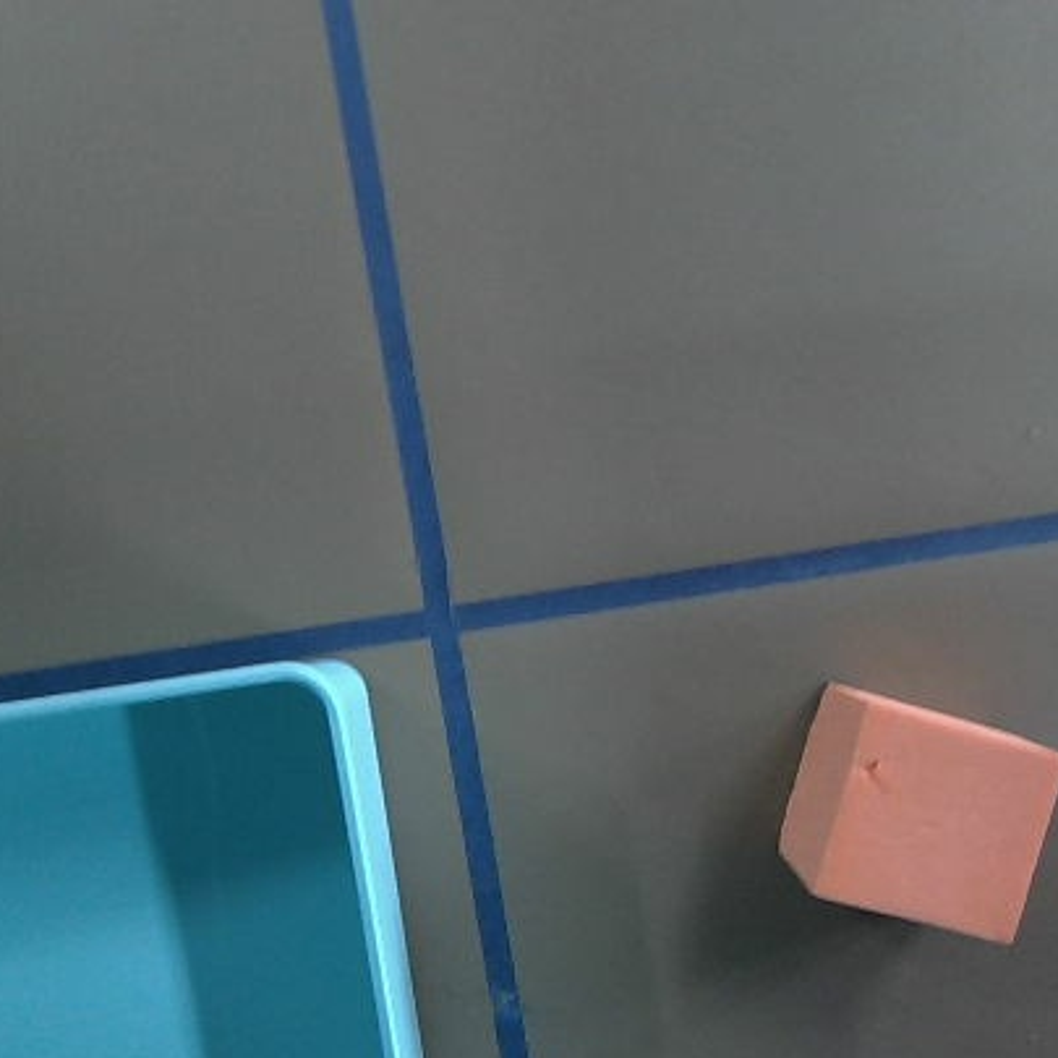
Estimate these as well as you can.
Looking at the orange cube at <923, 813>, how wide is it in cm? Answer: approx. 7.9 centimetres
distance camera the orange cube at <923, 813>
I need it in cm. Answer: approx. 36.2 centimetres
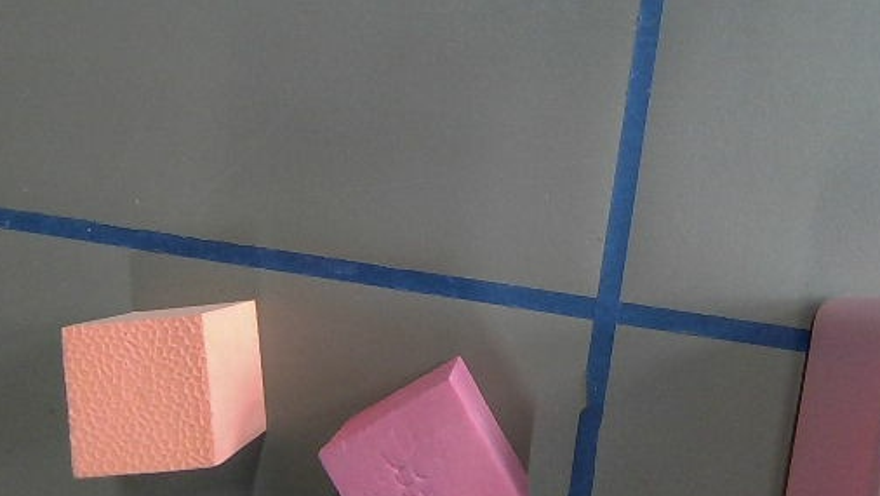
distance camera the red cube at <425, 472>
I need it in cm. Answer: approx. 30.8 centimetres
